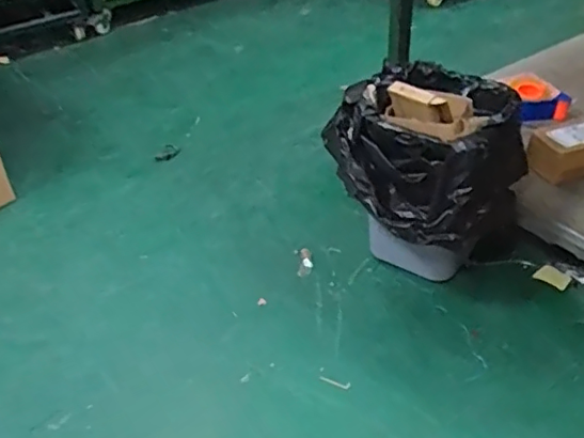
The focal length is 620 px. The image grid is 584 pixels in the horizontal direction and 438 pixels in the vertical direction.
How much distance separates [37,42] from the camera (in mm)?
2358

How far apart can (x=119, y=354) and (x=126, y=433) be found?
0.662ft

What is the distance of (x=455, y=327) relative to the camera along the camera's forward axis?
1.30 meters

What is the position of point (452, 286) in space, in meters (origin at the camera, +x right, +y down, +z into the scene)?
(0.367, 0.156, 1.412)

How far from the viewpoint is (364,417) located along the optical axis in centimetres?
115.4

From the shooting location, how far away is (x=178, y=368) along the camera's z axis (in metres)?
1.26

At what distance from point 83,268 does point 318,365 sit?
619 mm

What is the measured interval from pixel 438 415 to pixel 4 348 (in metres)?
0.88

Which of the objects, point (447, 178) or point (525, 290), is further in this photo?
point (525, 290)

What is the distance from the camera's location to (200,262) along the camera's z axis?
1468 millimetres

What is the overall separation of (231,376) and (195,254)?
0.35m

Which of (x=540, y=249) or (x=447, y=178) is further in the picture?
(x=540, y=249)

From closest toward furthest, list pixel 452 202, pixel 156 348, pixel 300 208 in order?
pixel 452 202, pixel 156 348, pixel 300 208

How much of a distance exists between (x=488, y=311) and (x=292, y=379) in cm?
45.6

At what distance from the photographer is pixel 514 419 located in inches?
43.45

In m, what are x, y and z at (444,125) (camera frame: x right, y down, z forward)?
(0.288, -0.176, 1.171)

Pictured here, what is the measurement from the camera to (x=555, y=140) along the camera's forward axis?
141.2 centimetres

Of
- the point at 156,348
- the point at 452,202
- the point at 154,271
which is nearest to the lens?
the point at 452,202

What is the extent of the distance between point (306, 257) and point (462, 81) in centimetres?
52.6

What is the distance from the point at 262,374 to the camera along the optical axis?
1247 mm

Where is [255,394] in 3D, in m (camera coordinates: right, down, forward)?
(-0.071, 0.344, 1.209)

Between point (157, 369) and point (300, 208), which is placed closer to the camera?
point (157, 369)

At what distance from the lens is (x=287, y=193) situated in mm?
1719
